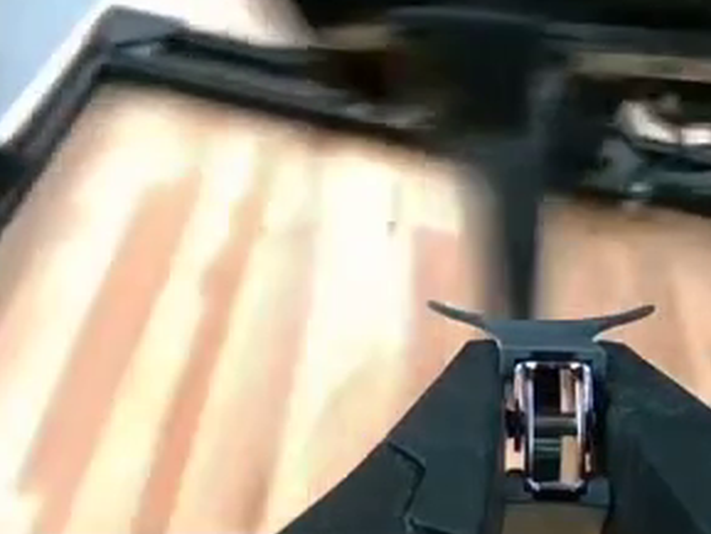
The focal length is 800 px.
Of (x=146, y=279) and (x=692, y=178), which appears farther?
(x=692, y=178)

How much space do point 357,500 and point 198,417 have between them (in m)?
0.38

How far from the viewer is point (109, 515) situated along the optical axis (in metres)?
0.39

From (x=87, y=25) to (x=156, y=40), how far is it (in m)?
0.06

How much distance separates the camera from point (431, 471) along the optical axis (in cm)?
7.0

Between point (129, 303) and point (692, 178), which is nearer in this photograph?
point (129, 303)

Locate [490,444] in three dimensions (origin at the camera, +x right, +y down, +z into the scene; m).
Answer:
(0.013, 0.017, 0.075)

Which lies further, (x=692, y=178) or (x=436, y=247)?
(x=692, y=178)

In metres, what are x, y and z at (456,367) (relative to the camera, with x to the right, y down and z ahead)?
(0.012, 0.012, 0.096)

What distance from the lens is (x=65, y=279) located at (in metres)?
0.48

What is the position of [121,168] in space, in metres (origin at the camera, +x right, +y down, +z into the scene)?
(-0.153, -0.066, 0.557)

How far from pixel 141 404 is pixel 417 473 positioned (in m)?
0.38

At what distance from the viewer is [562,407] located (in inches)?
3.76

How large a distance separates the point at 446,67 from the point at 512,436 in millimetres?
79

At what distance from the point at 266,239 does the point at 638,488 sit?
0.47 meters

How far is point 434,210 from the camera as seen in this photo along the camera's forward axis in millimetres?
583

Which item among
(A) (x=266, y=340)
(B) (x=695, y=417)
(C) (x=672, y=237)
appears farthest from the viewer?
(C) (x=672, y=237)

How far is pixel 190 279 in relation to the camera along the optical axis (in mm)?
496

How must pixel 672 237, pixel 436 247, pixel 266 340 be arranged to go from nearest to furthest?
1. pixel 266 340
2. pixel 436 247
3. pixel 672 237

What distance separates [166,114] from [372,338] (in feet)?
0.81

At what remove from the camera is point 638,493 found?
7.6cm

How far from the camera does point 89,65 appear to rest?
2.008 feet

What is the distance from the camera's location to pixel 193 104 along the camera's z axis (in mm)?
622
